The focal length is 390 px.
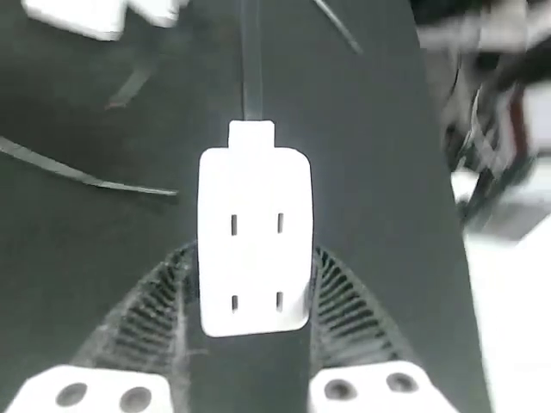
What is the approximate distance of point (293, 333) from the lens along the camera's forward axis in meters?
0.37

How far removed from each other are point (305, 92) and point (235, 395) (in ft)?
0.91

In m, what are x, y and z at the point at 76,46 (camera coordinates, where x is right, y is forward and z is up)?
(-0.134, 0.272, 0.107)

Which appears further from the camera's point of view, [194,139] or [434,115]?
[434,115]

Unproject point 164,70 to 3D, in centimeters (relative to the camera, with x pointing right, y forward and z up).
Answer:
(-8.1, 30.0, 10.0)

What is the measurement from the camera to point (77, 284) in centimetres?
28.1

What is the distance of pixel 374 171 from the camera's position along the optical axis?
15.87 inches

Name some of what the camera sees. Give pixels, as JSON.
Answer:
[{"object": "white outlet socket", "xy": [254, 190]}]

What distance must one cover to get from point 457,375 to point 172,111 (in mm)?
452

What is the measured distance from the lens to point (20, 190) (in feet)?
0.86

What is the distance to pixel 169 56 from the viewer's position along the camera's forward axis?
0.30 m

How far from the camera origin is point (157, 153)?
301mm

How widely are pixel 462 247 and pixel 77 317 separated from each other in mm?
416

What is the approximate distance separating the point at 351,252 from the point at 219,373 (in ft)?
0.55

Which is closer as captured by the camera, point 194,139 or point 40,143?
point 40,143

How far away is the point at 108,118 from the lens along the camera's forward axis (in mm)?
284

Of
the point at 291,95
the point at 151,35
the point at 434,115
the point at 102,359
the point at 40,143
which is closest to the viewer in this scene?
the point at 102,359

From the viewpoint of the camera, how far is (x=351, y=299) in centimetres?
10.0
